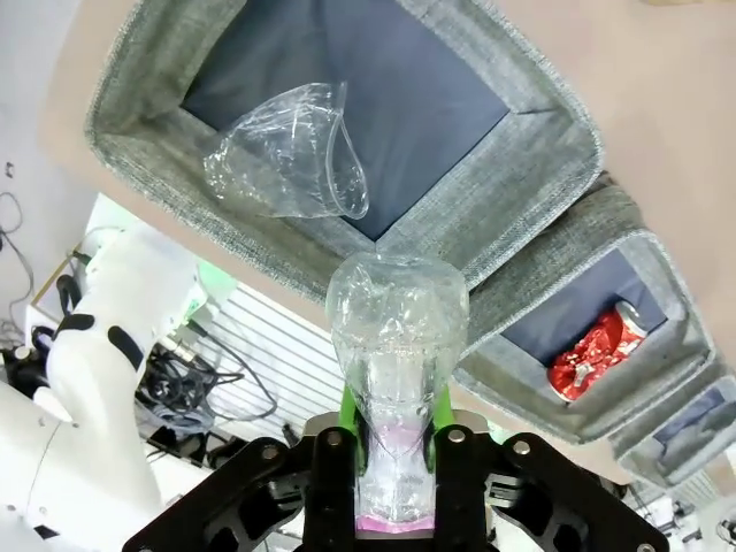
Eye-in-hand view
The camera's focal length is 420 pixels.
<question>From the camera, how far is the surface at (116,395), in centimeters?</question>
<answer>The camera is 36.6 centimeters from the surface at (116,395).</answer>
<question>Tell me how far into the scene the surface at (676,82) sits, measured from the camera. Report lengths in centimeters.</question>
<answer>Somewhere near 26.0 centimeters.</answer>
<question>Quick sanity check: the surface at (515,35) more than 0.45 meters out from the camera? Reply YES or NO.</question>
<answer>NO.</answer>
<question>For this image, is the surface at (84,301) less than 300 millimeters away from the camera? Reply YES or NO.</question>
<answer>NO.</answer>
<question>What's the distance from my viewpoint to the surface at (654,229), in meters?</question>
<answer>It's roughly 0.352 meters from the lens.</answer>
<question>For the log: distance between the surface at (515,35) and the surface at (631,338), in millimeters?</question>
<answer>approx 333 millimeters</answer>
